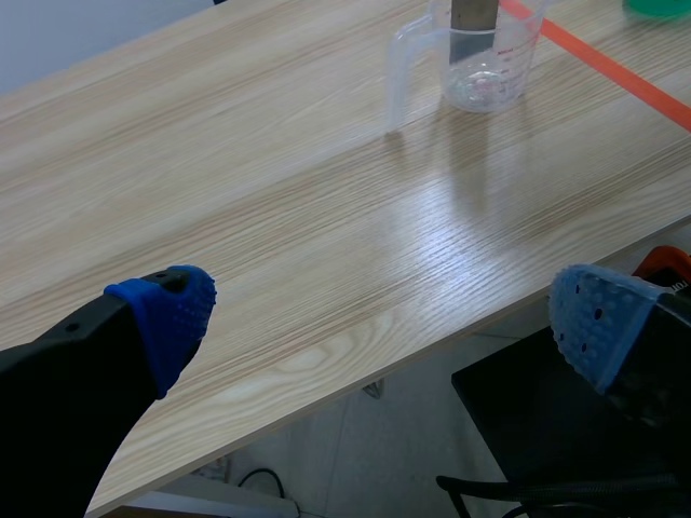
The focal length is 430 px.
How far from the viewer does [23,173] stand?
0.473 meters

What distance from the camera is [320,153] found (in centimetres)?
39.6

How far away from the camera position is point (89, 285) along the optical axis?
14.29 inches

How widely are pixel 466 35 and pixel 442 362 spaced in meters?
0.821

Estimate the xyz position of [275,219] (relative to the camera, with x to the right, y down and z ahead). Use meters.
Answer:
(-0.062, -0.041, 0.362)

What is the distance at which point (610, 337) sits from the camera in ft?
0.290

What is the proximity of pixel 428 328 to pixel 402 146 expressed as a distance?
0.584 feet

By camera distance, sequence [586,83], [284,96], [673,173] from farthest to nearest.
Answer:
[284,96] → [586,83] → [673,173]

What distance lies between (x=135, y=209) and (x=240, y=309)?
0.171 metres

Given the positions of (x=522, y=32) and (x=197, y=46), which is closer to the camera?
(x=522, y=32)

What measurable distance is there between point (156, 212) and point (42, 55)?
477 mm

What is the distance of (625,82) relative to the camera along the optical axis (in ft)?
1.208

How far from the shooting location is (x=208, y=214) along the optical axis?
1.252 ft

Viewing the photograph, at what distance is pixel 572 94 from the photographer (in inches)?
14.68

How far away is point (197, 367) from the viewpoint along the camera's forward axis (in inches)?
11.82

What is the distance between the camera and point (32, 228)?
41.8cm

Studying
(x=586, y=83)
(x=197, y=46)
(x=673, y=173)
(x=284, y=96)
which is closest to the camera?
(x=673, y=173)

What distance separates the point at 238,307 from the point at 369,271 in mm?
103

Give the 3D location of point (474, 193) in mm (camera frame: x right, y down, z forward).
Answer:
(100, -58, 336)

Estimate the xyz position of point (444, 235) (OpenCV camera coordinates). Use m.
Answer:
(0.072, -0.024, 0.321)

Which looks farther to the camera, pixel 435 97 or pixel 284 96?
pixel 284 96

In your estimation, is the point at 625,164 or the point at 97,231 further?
the point at 97,231

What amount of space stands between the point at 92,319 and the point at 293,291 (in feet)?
0.796
